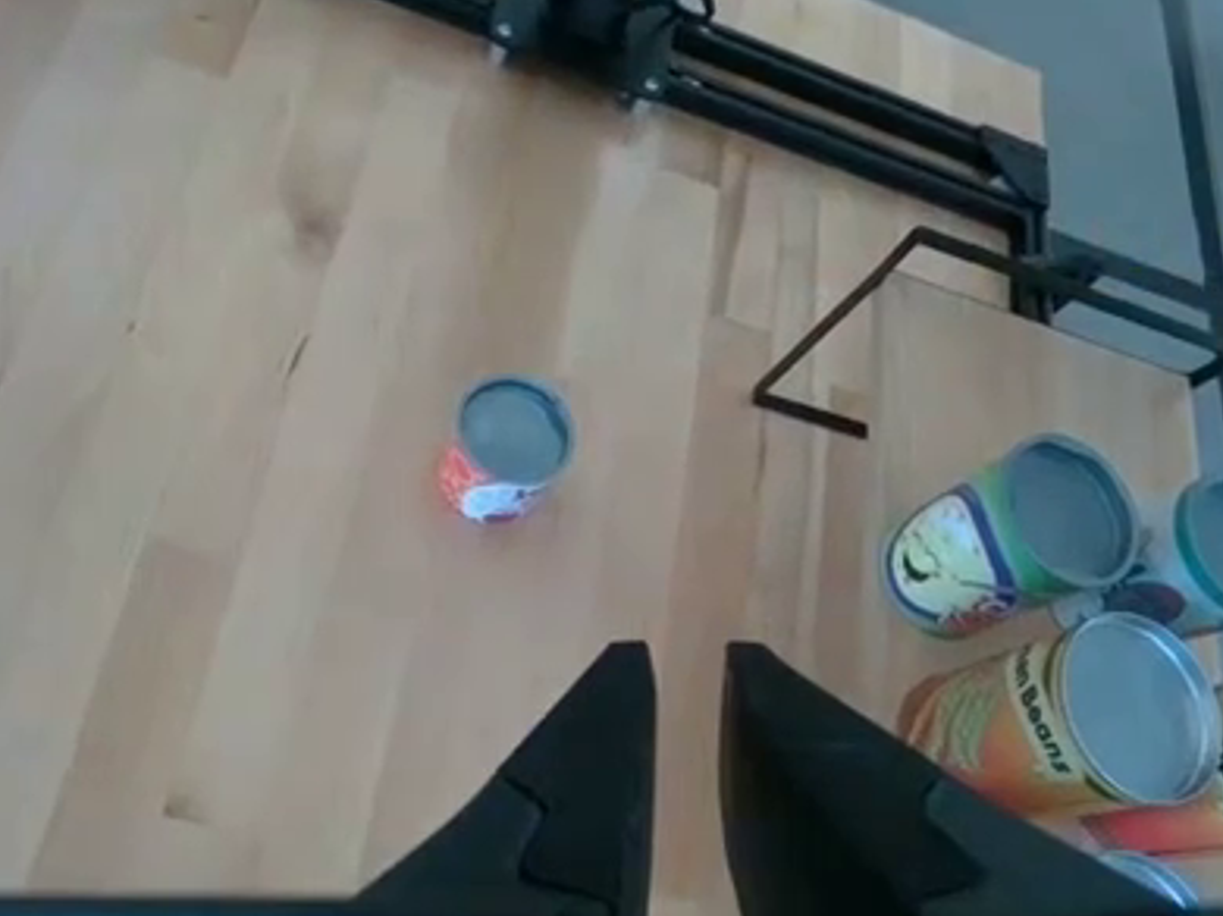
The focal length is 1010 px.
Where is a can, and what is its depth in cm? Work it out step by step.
Position in the image: (1067, 723)
Edges: (1048, 641), (1070, 813)
Span in the image = sqrt((1070 - 1048)^2 + (813 - 641)^2) = 173 px
Actual span: about 6.2 cm
Distance from the camera = focal length * actual span / span in the image = 1010 * 6.2 / 173 = 36.2 cm
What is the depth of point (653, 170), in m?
0.71
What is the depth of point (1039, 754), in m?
0.36
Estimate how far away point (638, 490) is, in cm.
61.1
